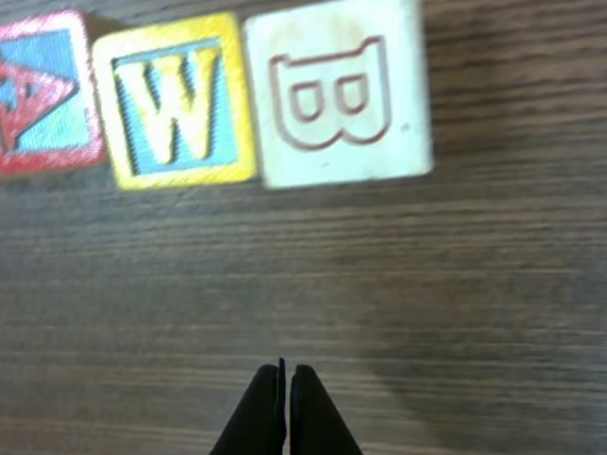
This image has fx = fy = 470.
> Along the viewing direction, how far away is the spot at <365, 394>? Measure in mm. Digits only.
124
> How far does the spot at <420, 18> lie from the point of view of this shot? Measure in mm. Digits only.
74
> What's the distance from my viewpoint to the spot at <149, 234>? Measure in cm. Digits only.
12.7
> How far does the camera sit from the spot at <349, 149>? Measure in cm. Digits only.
8.0
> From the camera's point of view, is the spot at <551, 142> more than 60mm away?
Yep
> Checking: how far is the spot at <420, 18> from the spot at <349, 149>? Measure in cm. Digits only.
2.3
